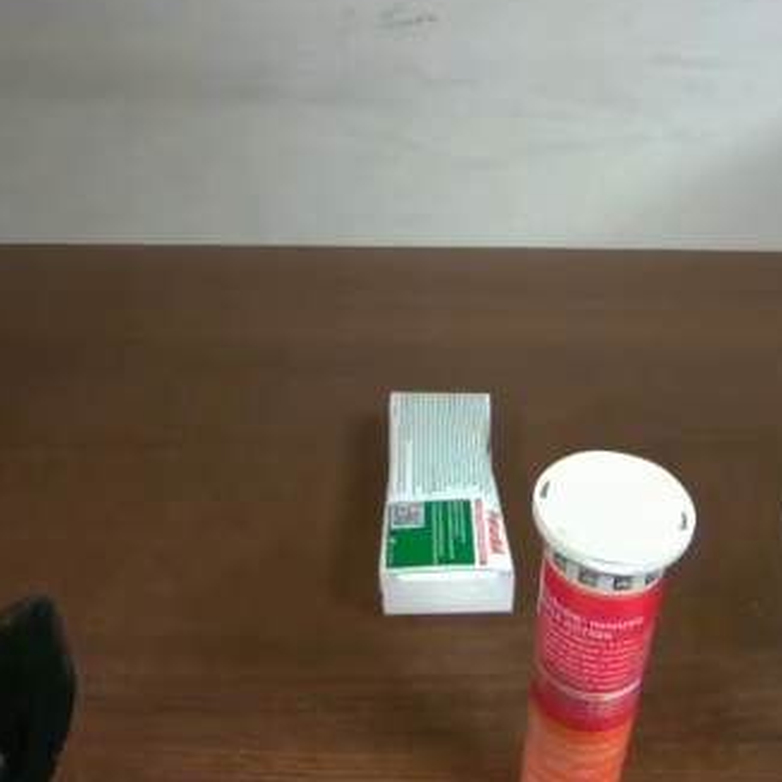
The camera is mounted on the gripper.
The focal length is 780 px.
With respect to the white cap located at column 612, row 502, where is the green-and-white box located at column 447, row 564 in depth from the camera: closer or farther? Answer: Farther.
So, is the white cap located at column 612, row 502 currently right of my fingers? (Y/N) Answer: Y.
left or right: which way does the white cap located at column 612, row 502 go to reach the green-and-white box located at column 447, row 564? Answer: Left.
